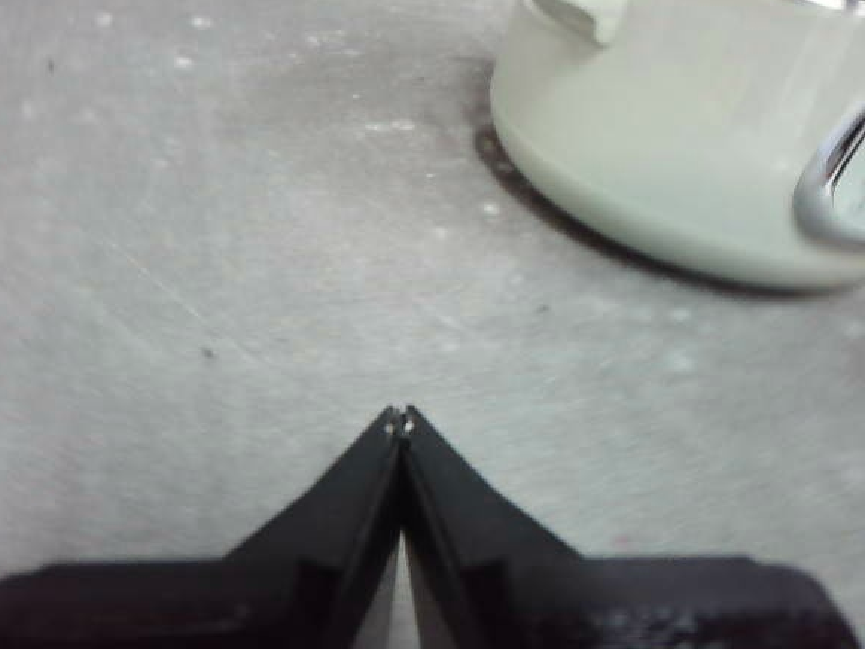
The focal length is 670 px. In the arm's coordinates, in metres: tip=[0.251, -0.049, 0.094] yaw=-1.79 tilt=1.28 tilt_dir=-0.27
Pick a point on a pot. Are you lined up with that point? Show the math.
Pot: pixel (678, 84)
Where the gripper would land, going straight down: (351, 636)
Error right in the image ≈ 0.110 m
Error up in the image ≈ 0.176 m
Image right, in the arm's axes = (cos(yaw), sin(yaw)) = (cos(-1.79), sin(-1.79)) = (-0.217, -0.976)
Image up, in the arm's axes = (-sin(yaw), cos(yaw)) = (0.976, -0.217)
Move = error right * image right + error up * image up = 0.110 * (-0.217, -0.976) + 0.176 * (0.976, -0.217) = (0.148, -0.146) m
New position = tip + move = (0.251, -0.049) + (0.148, -0.146) = (0.399, -0.195) m
Distance to move = sqrt(0.148^2 + (-0.146)^2) = 0.208 m
Lined up (within 0.02 m)? 0.208 >= 0.02, so no
